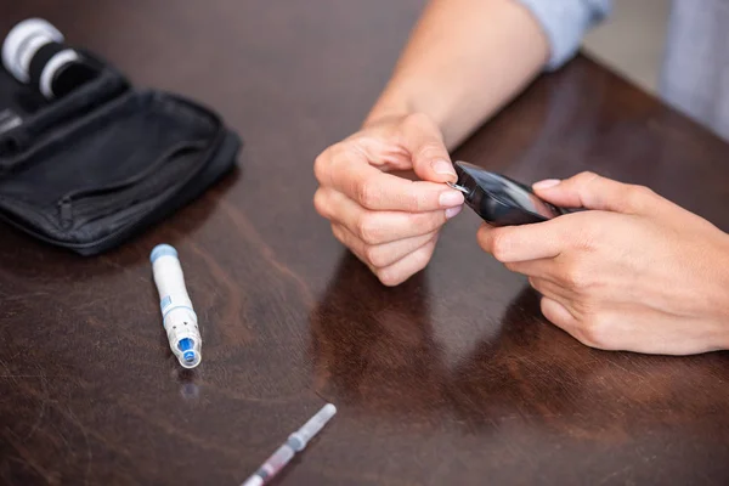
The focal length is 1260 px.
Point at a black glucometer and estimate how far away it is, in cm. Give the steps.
Position in the image: (501, 197)
Edge pixels: (456, 173), (559, 215)
Size in the image = sqrt((559 - 456)^2 + (215 - 173)^2) = 111 px
Real size ≈ 7.0 cm
Distance from the camera = focal length * real size / size in the image = 1260 * 7.0 / 111 = 79.5 cm
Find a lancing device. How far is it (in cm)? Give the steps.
Position in the image: (176, 306)
Edge pixels: (159, 244), (192, 367)
Size in the image = sqrt((192 - 159)^2 + (367 - 244)^2) = 127 px
Real size ≈ 8.1 cm
Distance from the camera = focal length * real size / size in the image = 1260 * 8.1 / 127 = 80.4 cm
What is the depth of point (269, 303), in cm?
82.7
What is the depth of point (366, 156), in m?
0.859
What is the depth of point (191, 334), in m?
0.783
